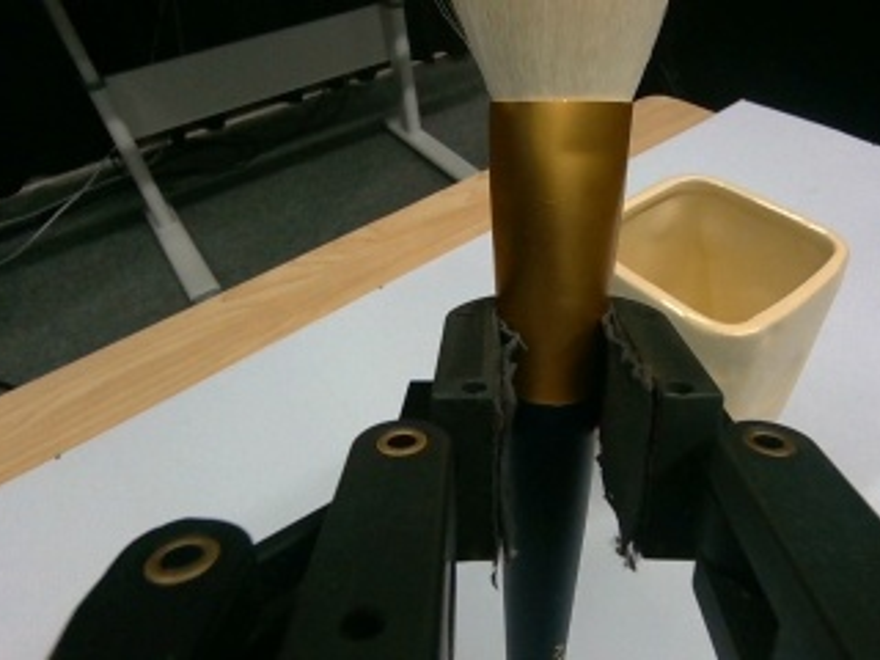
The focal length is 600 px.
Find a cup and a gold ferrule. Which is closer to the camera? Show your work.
Cup: pixel (727, 262), depth ≈ 27.3 cm
Gold ferrule: pixel (556, 138), depth ≈ 7.6 cm
Compare the depths: 7.6 < 27.3
Closer: gold ferrule
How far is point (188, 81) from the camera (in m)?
1.459
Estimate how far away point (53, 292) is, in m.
1.460
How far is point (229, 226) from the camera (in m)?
1.615
